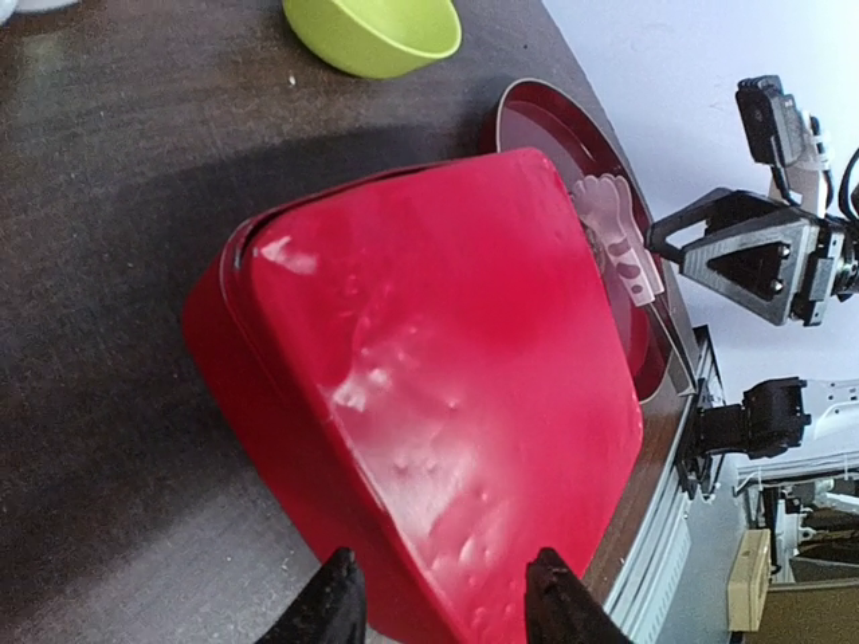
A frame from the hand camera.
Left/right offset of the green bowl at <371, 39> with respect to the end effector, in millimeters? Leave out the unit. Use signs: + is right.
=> -36
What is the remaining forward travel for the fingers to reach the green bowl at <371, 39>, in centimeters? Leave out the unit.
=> 16.0
